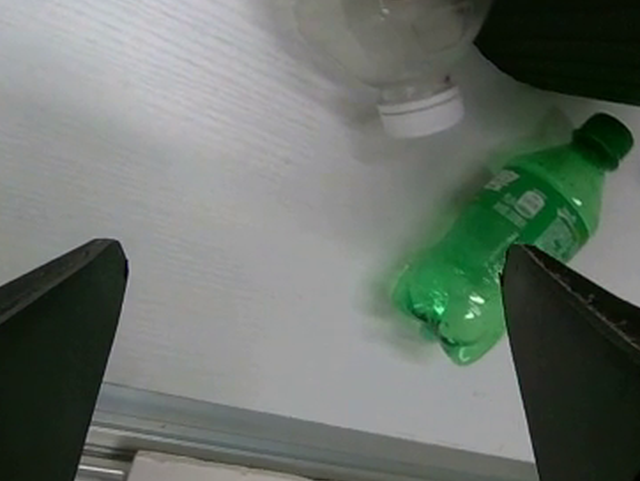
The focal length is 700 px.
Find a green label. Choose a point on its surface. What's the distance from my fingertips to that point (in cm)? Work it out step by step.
Where the fingertips would meet: pixel (309, 258), depth ≈ 14.9 cm
Green label: pixel (547, 221), depth ≈ 35.2 cm
Forward = object depth - fingertip depth = 35.2 - 14.9 = 20.3 cm
Right of the fingertips ≈ 11.3 cm
Down from the fingertips ≈ 0.5 cm
Straight-line distance = sqrt(forward^2 + right^2 + down^2) = sqrt(20.3^2 + 11.3^2 + 0.5^2) = 23.2 cm
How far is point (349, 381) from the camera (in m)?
0.391
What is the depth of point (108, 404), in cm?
34.3
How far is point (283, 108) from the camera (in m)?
0.351
